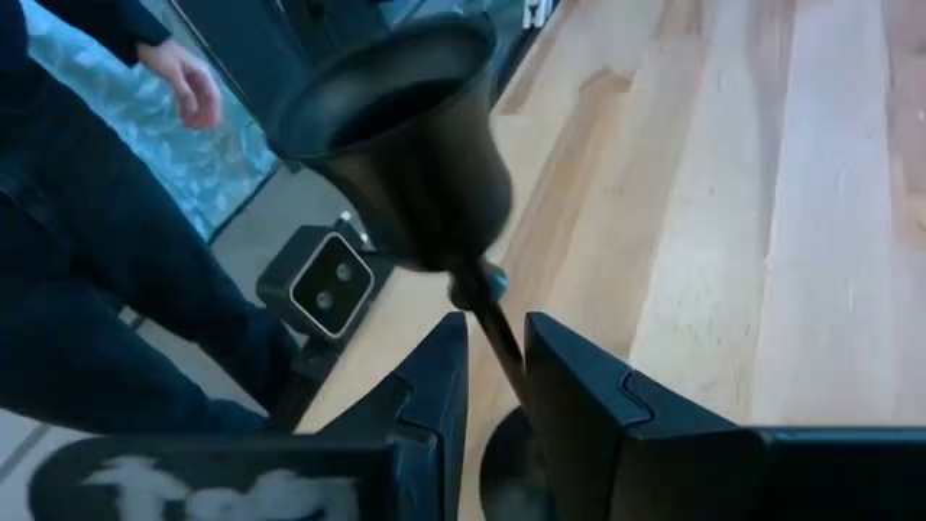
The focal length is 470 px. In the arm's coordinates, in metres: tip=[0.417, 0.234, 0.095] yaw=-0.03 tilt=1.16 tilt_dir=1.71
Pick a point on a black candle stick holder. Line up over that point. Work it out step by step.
Black candle stick holder: pixel (398, 145)
Where the gripper would land: (506, 339)
Offset right in the picture ≈ 0.008 m (measured parallel to the ground, though from here the point appears left of the landing spot)
Offset up in the picture ≈ -0.020 m (measured parallel to the ground, though from here the point appears above the landing spot)
Picture right, in the arm's axes = (cos(yaw), sin(yaw)) = (cos(-0.03), sin(-0.03)) = (1.000, -0.030)
Picture up, in the arm's axes = (-sin(yaw), cos(yaw)) = (0.030, 1.000)
Move = offset right × picture right + offset up × picture up = 0.008 × (1.000, -0.030) + (-0.020) × (0.030, 1.000) = (0.007, -0.020) m
Target = tip + move = (0.417, 0.234) + (0.007, -0.020) = (0.424, 0.214) m
Distance to move = √(0.007² + (-0.020)²) = 0.021 m
Lined up before moving (within 0.02 m)? 0.021 ≥ 0.02, so no
